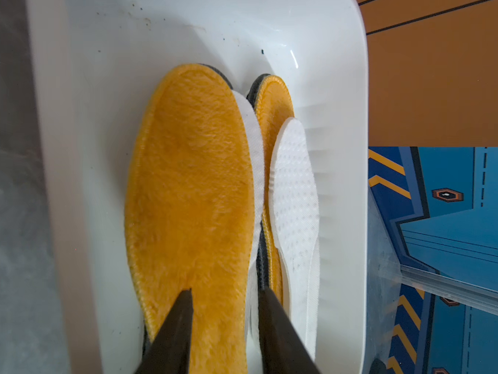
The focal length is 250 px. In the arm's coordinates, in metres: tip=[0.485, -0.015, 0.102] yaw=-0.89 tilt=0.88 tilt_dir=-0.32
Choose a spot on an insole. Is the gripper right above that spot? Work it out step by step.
Insole: pixel (190, 193)
Where the gripper would land: (176, 272)
Gap right in the picture ≈ 0.011 m
Gap up in the picture ≈ 0.035 m
Picture right, in the arm's axes = (cos(yaw), sin(yaw)) = (cos(-0.89), sin(-0.89)) = (0.629, -0.777)
Picture up, in the arm's axes = (-sin(yaw), cos(yaw)) = (0.777, 0.629)
Move = gap right · picture right + gap up · picture up = 0.011 · (0.629, -0.777) + 0.035 · (0.777, 0.629) = (0.034, 0.013) m
Target = tip + move = (0.485, -0.015) + (0.034, 0.013) = (0.519, -0.002) m
Length of the move = √(0.034² + 0.013²) = 0.036 m
Lined up (within 0.02 m)? 0.036 ≥ 0.02, so no
